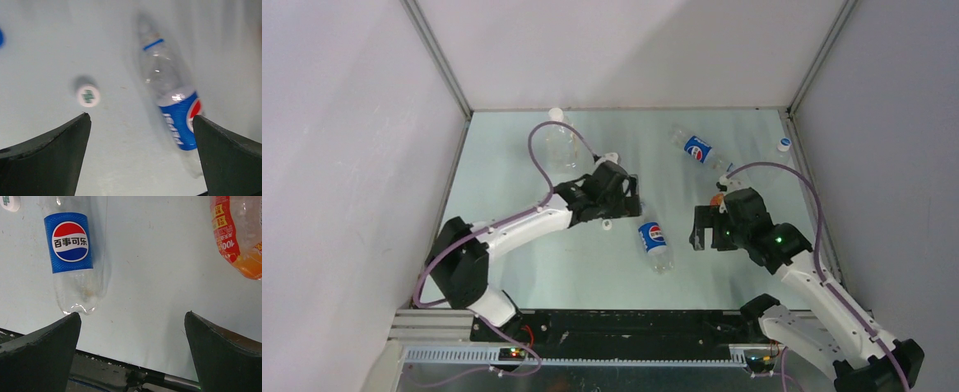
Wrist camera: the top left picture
i need the depth for the white bottle cap near <88, 95>
Roughly is fine. Don't use digits. -> Twenty-four centimetres
distance camera the uncapped Pepsi bottle near <175, 108>
Roughly is fine. Don't use digits. -> Twenty-three centimetres
Does point <234, 105> appear deeper in the image than point <150, 14>? True or false? -> True
